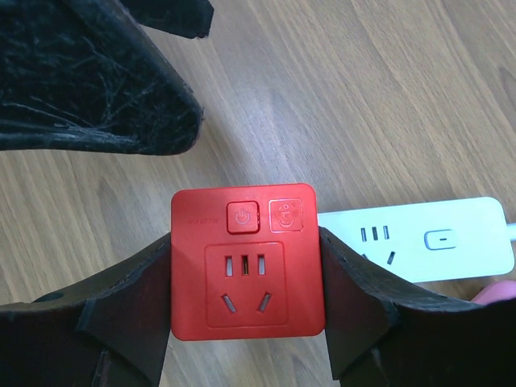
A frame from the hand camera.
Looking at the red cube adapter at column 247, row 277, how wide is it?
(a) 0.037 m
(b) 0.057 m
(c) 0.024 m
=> b
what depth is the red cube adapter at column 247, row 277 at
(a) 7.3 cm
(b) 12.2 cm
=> b
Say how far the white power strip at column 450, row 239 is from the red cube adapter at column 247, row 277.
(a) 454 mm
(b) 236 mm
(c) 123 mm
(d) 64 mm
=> c
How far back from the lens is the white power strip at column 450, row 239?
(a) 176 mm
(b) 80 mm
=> a
